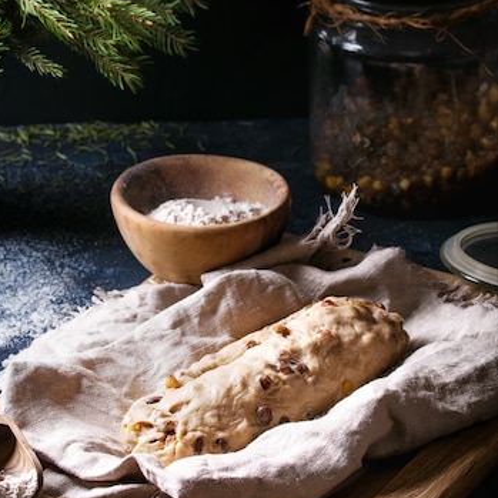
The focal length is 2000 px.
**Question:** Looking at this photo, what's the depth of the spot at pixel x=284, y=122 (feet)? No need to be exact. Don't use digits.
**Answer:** Six feet

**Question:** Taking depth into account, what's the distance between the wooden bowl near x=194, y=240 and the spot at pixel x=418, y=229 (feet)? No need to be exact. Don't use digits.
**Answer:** One foot

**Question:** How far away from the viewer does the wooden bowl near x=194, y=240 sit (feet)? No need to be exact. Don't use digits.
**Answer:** Five feet

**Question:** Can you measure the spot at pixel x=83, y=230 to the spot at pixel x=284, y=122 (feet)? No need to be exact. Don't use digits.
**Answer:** One foot

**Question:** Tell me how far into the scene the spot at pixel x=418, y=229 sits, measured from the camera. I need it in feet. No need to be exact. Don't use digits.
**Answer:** Six feet

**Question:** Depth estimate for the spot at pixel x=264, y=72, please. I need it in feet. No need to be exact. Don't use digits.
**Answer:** Six feet

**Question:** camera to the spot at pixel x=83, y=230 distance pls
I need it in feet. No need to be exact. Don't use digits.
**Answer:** Six feet

